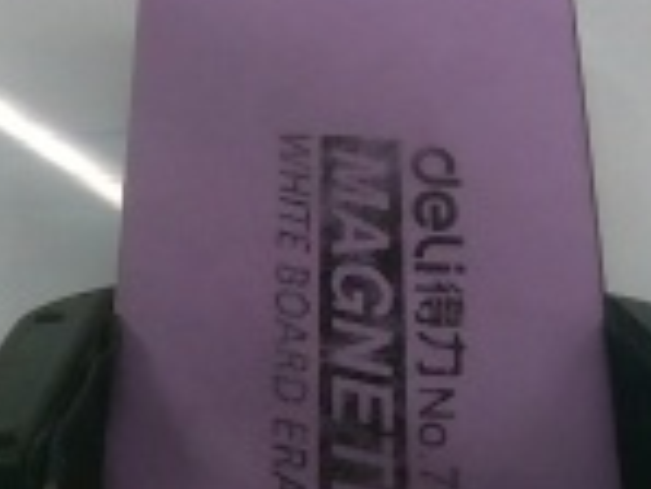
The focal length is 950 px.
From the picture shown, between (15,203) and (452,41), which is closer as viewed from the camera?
(452,41)

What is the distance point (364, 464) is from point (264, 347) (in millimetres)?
13

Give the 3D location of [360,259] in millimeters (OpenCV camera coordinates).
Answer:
(3, 2, 86)

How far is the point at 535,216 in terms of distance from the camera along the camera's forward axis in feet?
0.293

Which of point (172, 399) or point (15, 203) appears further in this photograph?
point (15, 203)

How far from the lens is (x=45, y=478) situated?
0.066 m

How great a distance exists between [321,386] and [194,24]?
0.125 ft

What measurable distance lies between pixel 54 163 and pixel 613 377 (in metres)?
0.079

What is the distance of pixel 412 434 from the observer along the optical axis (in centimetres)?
8.1

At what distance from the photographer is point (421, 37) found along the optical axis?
95 mm

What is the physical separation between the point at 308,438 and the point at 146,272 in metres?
0.021

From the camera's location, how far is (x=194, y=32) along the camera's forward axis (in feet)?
0.308

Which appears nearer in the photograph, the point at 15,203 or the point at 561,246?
the point at 561,246

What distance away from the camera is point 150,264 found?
0.279 ft

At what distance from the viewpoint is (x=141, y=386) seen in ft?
0.266

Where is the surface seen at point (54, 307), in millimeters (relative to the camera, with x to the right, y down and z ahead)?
(-25, 6, 87)

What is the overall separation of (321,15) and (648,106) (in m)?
0.073

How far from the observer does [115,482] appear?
7.9 centimetres

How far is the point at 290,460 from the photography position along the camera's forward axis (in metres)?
0.080

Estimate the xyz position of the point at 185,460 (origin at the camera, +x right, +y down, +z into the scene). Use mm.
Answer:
(-12, 19, 79)
